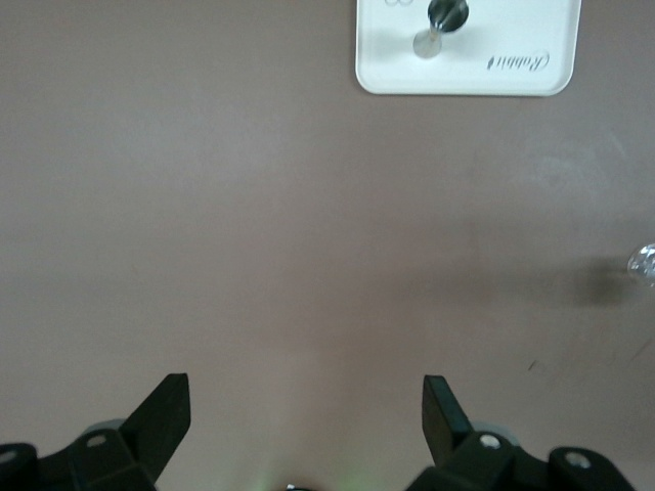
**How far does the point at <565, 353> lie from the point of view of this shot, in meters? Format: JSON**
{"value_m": 0.645}

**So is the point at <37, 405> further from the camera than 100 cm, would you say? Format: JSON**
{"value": false}

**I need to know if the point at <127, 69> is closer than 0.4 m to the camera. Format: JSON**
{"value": false}

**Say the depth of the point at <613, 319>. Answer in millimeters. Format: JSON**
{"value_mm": 632}

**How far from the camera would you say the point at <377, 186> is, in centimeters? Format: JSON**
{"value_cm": 60.4}

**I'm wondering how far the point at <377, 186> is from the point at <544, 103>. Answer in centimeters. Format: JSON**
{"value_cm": 27.1}

